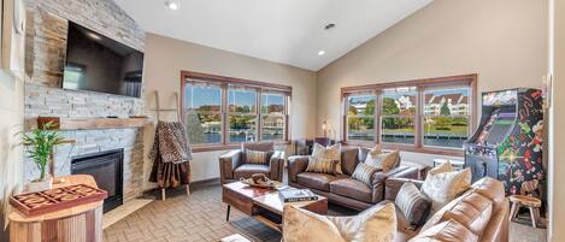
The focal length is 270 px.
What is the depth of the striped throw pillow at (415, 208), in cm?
211.3
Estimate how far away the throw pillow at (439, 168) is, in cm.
253.1
